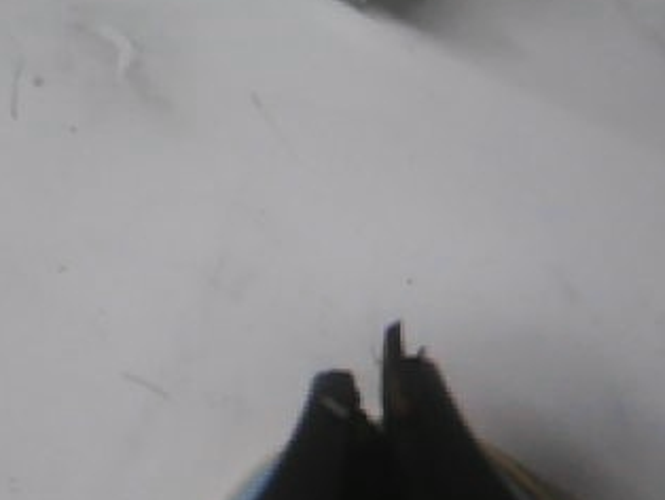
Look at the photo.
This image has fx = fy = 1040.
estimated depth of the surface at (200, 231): 19.1 centimetres.
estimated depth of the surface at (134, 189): 19.4 centimetres.
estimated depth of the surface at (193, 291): 18.9 centimetres.
